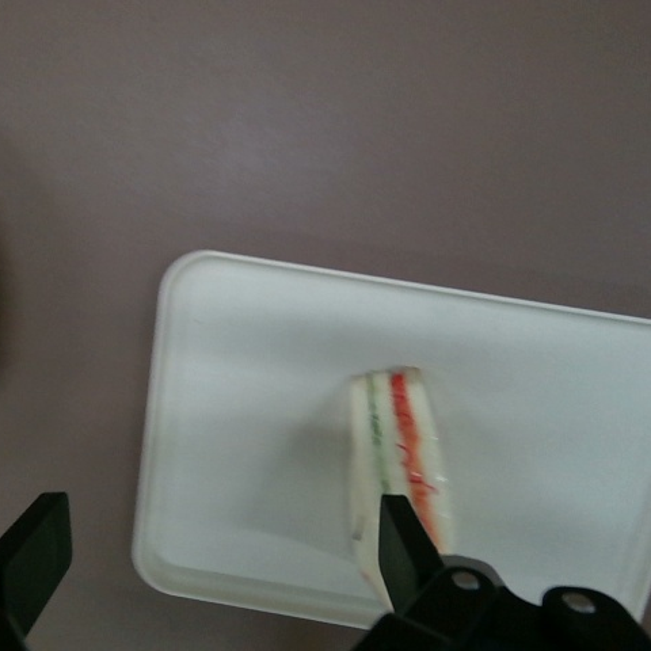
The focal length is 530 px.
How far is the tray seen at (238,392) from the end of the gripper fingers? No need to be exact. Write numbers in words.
twenty-two centimetres
